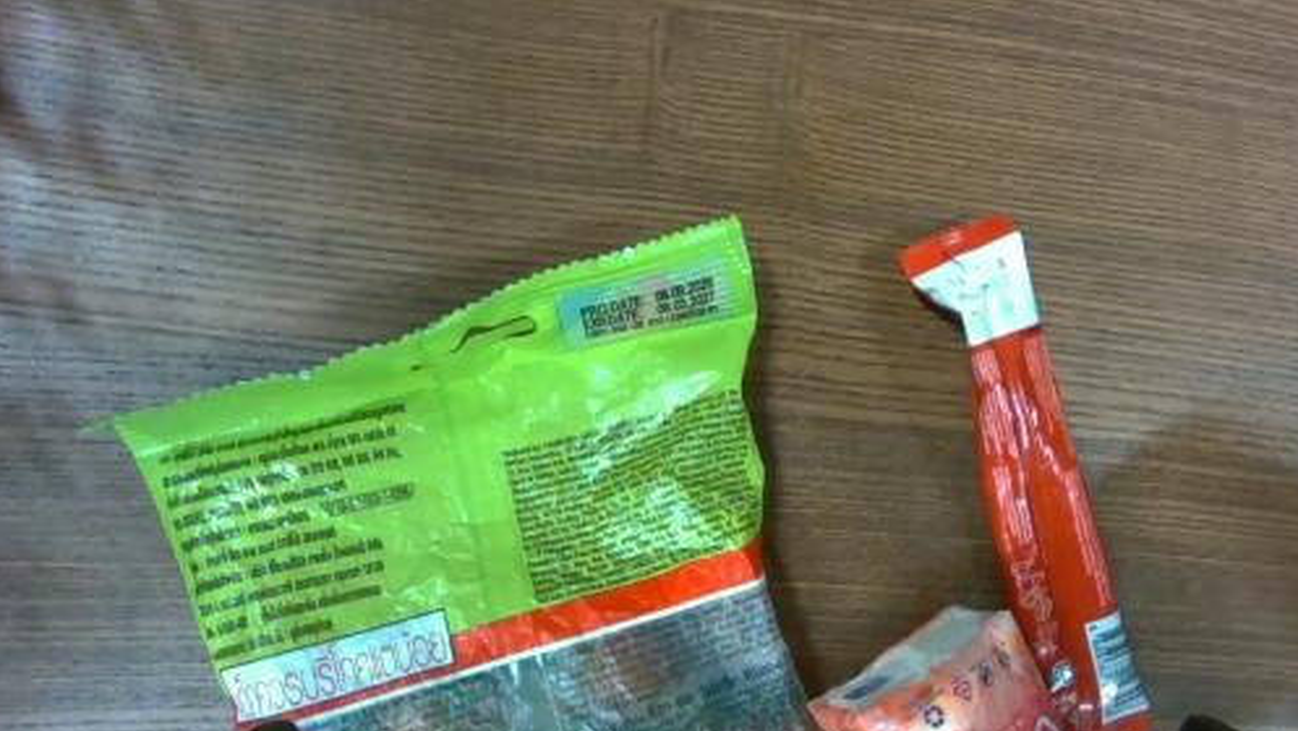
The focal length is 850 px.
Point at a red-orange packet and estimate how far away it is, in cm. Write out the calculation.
Position in the image: (965, 264)
Edge pixels: (987, 504), (1079, 474)
Size in the image = sqrt((1079 - 987)^2 + (504 - 474)^2) = 97 px
True size ≈ 2.6 cm
Distance from the camera = focal length * true size / size in the image = 850 * 2.6 / 97 = 22.8 cm
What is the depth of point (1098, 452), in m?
0.24
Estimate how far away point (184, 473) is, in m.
0.18
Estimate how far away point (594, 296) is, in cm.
19.0
